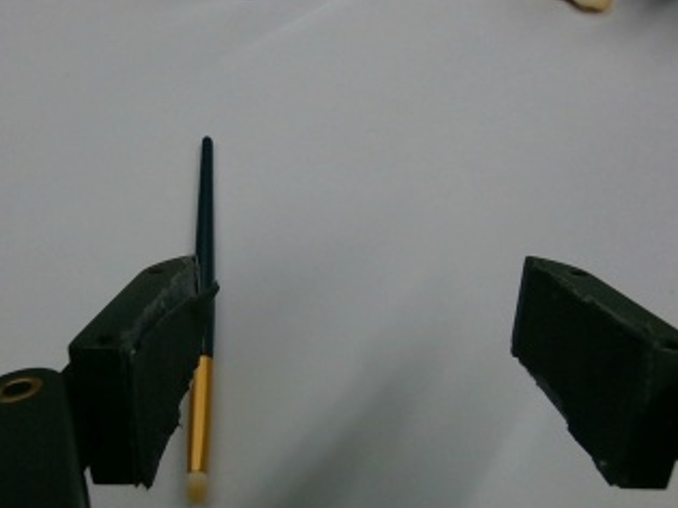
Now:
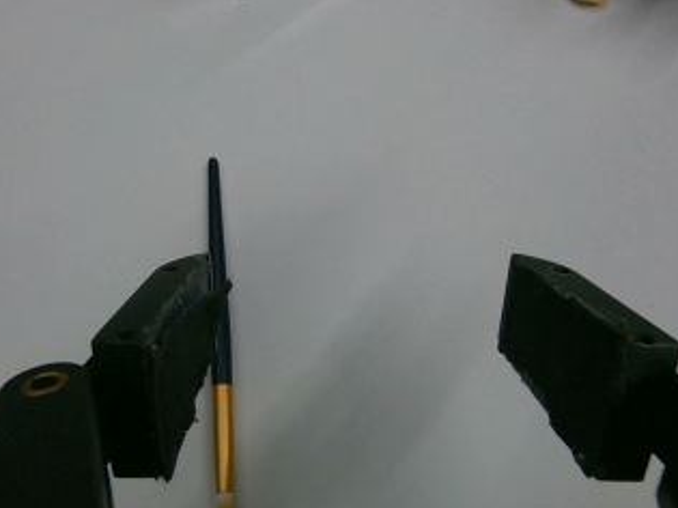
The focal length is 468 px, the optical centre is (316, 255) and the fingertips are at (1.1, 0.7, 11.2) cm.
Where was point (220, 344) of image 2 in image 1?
[206, 344]
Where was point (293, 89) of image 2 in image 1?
[292, 84]
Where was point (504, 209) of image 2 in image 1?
[510, 209]
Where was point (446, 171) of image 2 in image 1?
[449, 168]
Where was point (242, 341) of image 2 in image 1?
[228, 334]
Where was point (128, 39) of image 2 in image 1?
[127, 36]
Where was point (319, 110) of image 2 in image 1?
[318, 104]
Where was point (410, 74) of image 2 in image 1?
[411, 71]
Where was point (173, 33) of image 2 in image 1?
[173, 31]
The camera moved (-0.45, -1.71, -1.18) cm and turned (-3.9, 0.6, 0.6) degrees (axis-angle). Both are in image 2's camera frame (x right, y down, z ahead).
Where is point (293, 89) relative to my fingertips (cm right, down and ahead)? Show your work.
Match in image 1: (292, 84)
Lens distortion: small
Corrected for the turn = (292, 84) rotated by (3.9, -0.6, -0.6) degrees = (284, 47)
Parallax in y = 47 − 89 = -42 px
Pixels from centre = 47 − 255 = -208 px
Depth = (focal length × move down − pixels from centre × move ahead) ÷ parallax = (468 × (-1.71) − (-208) × (-1.18)) ÷ (-42) = (-800.28 − 245.44) ÷ (-42) = -1045.72 ÷ (-42) = 24.9 cm
Right of the camera = (x − centre x) × depth ÷ focal length = (293 − 316) × 24.9 ÷ 468 = -1.2 cm
Down from the camera = (y − centre y) × depth ÷ focal length = (89 − 255) × 24.9 ÷ 468 = -8.8 cm
Offset = (right, down, depth) − fingertips = (-1.2, -8.8, 24.9) − (1.1, 0.7, 11.2) = (-2.3, -9.5, 13.7) cm
Is that point where the fingertips would close? no
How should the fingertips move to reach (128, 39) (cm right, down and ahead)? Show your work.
Match in image 1: (127, 36)
Lens distortion: small
Corrected for the turn = (127, 36) rotated by (3.9, -0.6, -0.6) degrees = (112, -3)
Parallax in y = -3 − 39 = -42 px
Pixels from centre = -3 − 255 = -258 px
Depth = (focal length × move down − pixels from centre × move ahead) ÷ parallax = (468 × (-1.71) − (-258) × (-1.18)) ÷ (-42) = (-800.28 − 304.44) ÷ (-42) = -1104.72 ÷ (-42) = 26.3 cm
Right of the camera ≈ -10.7 cm
Down from the camera ≈ -12.2 cm
Offset = (right, down, depth) − fingertips = (-10.7, -12.2, 26.3) − (1.1, 0.7, 11.2) = (-11.8, -12.9, 15.1) cm
Is that point where the fingertips would close? no
